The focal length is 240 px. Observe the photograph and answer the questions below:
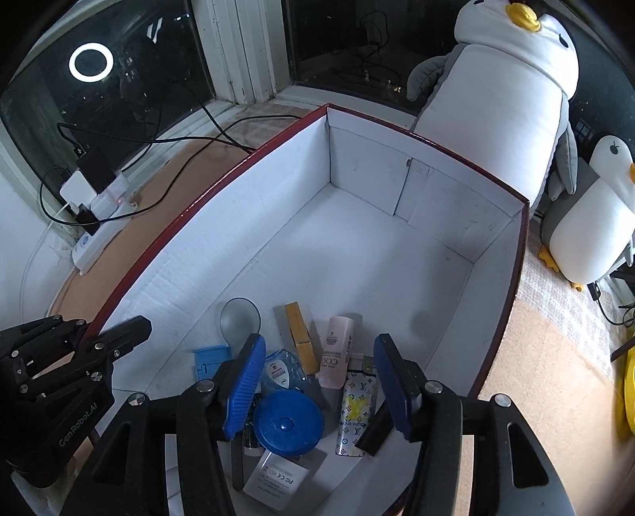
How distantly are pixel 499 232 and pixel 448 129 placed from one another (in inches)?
4.46

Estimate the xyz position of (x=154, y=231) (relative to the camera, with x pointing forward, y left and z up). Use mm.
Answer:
(260, 210, 57)

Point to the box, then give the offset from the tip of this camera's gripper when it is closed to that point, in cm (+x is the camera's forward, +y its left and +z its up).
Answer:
(397, 278), offset (8.8, -7.1, 3.4)

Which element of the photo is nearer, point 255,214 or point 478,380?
point 478,380

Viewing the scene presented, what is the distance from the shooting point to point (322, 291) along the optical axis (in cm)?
21.4

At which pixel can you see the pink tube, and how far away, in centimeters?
(337, 351), 17.3 centimeters

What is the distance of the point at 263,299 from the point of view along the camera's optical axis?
212 mm

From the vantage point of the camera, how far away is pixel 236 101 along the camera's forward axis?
0.38 m

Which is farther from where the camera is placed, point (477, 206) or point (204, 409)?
point (477, 206)

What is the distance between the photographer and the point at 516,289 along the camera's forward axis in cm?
10.0

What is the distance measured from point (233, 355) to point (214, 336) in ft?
0.09

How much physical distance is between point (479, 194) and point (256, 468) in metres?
0.27

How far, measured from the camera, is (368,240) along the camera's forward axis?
0.23m

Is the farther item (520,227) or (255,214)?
(255,214)

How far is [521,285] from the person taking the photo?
0.686 feet

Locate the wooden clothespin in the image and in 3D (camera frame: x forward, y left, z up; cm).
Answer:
(300, 337), at (18.5, 1.4, -4.8)

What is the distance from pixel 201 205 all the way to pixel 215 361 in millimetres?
127

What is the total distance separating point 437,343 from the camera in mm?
190

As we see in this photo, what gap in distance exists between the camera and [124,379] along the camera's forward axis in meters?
0.14

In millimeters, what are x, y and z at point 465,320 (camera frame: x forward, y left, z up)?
(157, -109, -33)
